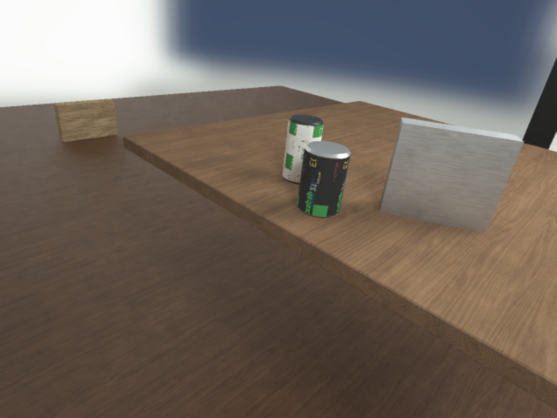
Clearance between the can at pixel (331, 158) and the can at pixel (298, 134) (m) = 0.058
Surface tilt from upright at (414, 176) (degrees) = 0
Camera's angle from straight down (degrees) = 62
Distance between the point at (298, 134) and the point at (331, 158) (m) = 0.140
